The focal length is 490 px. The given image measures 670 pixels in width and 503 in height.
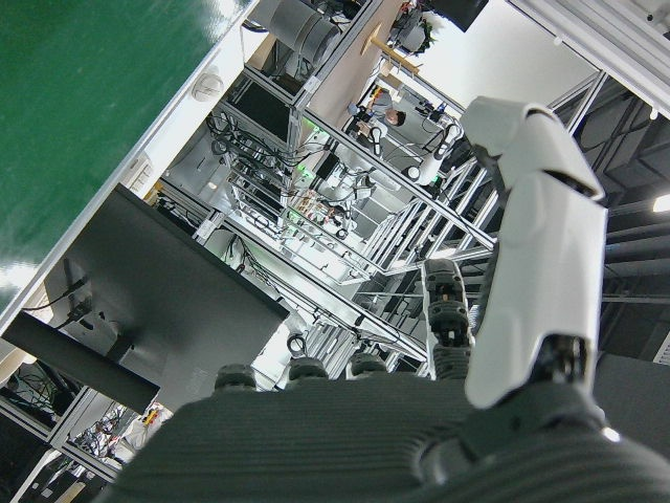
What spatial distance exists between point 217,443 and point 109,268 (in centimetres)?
55.3

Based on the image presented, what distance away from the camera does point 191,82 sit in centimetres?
28.5

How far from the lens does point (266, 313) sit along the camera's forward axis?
48.4 centimetres

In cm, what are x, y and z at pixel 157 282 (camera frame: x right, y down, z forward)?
(-19.9, 3.1, 54.1)

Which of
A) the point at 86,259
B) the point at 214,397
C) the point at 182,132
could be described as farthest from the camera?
the point at 182,132

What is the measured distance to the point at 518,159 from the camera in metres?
0.087

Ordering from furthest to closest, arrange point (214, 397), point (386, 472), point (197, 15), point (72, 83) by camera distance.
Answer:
point (197, 15) → point (72, 83) → point (214, 397) → point (386, 472)

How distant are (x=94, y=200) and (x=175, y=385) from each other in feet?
1.622

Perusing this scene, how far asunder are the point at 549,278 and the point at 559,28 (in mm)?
587

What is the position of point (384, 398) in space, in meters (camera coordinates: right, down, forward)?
(0.009, 0.026, 0.089)

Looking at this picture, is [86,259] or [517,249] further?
[86,259]

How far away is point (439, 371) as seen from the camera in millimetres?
178

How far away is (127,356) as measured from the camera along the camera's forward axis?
0.702 meters

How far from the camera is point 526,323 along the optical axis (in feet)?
0.236

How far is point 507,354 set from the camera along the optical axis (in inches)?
2.86

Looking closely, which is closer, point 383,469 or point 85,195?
point 383,469

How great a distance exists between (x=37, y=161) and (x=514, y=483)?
8.59 inches

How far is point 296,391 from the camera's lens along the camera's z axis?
91mm

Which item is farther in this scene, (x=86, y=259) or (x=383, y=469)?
(x=86, y=259)

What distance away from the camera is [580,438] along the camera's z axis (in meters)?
0.062

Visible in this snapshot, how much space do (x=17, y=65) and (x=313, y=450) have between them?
0.557ft

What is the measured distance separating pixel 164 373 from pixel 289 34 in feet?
1.888

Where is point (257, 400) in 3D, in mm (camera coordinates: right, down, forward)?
(-15, 27, 89)
